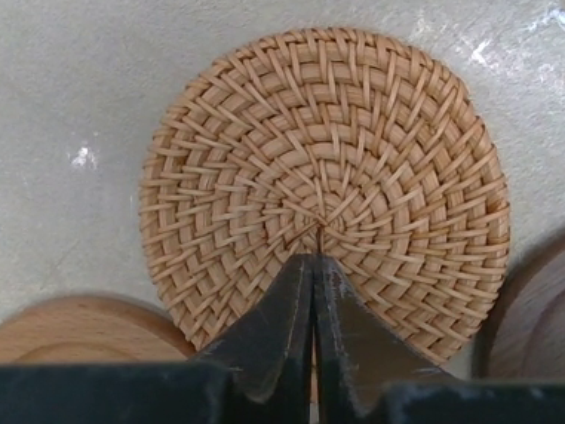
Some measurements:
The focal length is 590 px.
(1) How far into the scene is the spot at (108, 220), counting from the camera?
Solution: about 16.7 centimeters
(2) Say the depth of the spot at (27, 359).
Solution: about 17.3 centimeters
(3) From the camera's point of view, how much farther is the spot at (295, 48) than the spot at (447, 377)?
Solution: about 7.4 centimeters
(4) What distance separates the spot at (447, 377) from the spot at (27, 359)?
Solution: about 13.9 centimeters
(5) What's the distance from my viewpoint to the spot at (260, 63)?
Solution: about 14.9 centimeters
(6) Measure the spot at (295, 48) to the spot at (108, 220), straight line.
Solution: about 7.1 centimeters
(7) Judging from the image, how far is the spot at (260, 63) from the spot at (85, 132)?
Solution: about 5.3 centimeters
